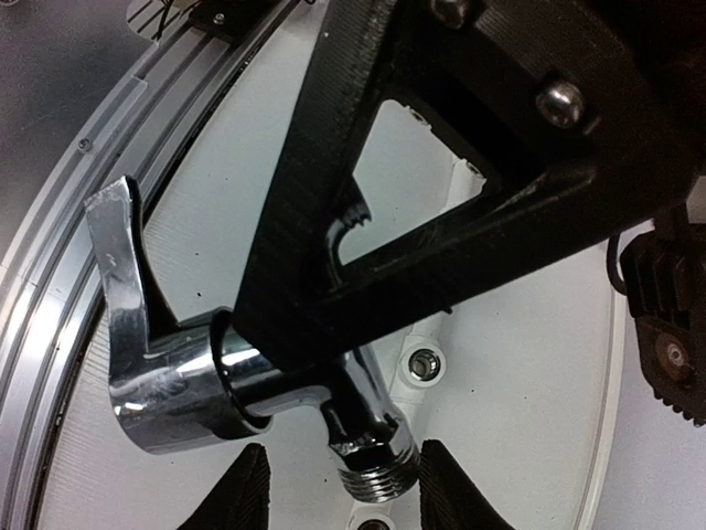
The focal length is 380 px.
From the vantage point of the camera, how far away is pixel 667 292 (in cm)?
7.6

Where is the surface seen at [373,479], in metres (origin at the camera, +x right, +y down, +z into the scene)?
(0.006, 0.046, 0.072)

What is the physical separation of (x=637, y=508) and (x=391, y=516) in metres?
0.451

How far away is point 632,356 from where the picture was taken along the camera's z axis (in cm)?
53.9

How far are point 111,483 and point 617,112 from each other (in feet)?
1.133

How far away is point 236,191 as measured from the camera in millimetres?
329

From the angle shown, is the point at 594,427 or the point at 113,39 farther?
the point at 594,427

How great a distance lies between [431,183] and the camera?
431 millimetres

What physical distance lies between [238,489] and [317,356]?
36mm

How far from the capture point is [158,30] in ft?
1.062

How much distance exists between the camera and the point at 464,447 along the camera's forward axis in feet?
1.208

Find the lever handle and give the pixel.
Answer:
(119, 276)

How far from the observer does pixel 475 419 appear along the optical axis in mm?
383

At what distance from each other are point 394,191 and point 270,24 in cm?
25.2

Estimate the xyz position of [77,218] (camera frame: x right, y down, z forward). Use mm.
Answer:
(-217, -39, 256)

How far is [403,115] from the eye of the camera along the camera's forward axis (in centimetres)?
44.0

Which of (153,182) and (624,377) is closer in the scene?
(153,182)

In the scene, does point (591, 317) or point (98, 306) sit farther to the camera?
point (591, 317)
